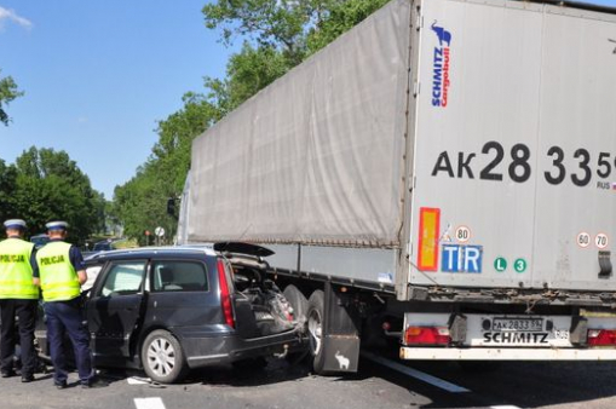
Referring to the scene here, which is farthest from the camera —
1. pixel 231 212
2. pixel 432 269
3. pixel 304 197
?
pixel 231 212

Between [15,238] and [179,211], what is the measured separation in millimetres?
12217

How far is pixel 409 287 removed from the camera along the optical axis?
6.41m

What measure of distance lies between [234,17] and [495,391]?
115ft

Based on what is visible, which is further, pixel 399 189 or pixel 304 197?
pixel 304 197

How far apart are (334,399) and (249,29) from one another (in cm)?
3508

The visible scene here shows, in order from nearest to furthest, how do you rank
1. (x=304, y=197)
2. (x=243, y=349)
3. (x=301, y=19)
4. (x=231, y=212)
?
(x=243, y=349), (x=304, y=197), (x=231, y=212), (x=301, y=19)

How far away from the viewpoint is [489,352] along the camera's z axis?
6730mm

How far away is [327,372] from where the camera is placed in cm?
851

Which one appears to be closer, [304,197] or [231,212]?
[304,197]

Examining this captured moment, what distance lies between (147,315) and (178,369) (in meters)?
0.67

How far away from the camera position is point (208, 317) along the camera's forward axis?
777 cm

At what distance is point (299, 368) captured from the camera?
30.6ft

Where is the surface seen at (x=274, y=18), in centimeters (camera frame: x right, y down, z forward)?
(-176, -966, 3994)

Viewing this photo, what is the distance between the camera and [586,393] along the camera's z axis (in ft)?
25.7

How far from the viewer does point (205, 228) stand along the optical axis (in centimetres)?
1625

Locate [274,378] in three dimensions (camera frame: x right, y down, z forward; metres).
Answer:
(-0.39, 2.01, 8.64)

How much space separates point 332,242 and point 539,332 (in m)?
2.42

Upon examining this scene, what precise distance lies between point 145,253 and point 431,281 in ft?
11.3

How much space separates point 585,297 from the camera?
6.89 metres

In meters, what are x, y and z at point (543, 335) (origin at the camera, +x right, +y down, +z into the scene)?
(2.21, 1.23, 6.98)

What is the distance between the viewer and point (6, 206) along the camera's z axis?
2461 inches

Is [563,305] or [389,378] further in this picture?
[389,378]
